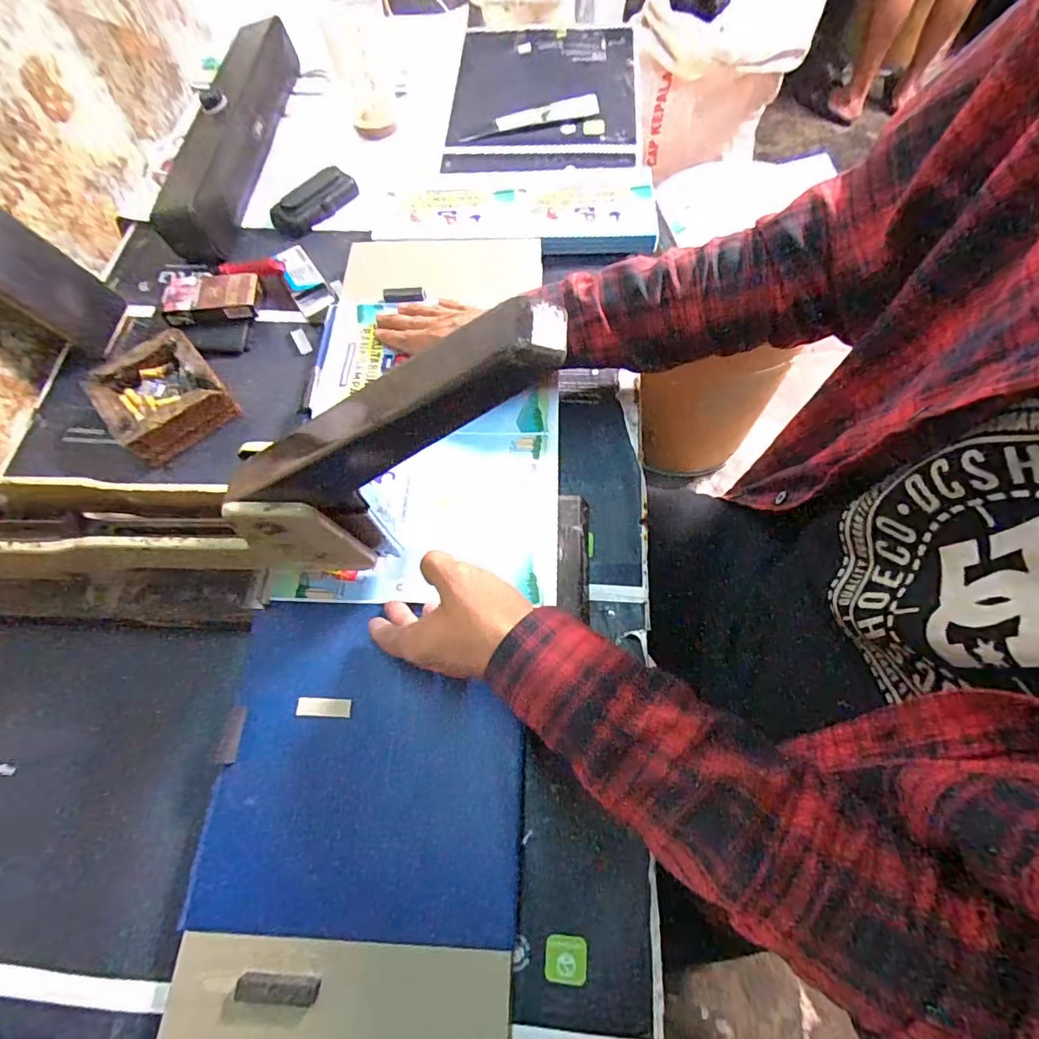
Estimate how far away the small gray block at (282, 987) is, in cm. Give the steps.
Edges: (234, 987), (319, 993)
Physical size ≈ 4.9 cm
Size in the image = √((319 - 234)² + (993 - 987)²) = 85 px
Focal length ≈ 520 px
Depth = focal length × physical size / size in the image = 520 × 4.9 / 85 = 30.0 cm
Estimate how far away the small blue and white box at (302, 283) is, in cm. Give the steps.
Edges: (286, 249), (322, 318)
Physical size ≈ 8.3 cm
Size in the image = √((322 - 286)² + (318 - 249)²) = 78 px
Depth = focal length × physical size / size in the image = 520 × 8.3 / 78 = 55.3 cm
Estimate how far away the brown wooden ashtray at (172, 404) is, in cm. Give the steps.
Edges: (107, 430), (209, 365)
Physical size ≈ 11.3 cm
Size in the image = √((209 - 107)² + (430 - 365)²) = 121 px
Depth = focal length × physical size / size in the image = 520 × 11.3 / 121 = 48.6 cm
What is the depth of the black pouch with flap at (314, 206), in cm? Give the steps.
Edges: (275, 229), (351, 176)
Physical size ≈ 10.7 cm
Size in the image = √((351 - 275)² + (229 - 176)²) = 93 px
Depth = focal length × physical size / size in the image = 520 × 10.7 / 93 = 59.8 cm
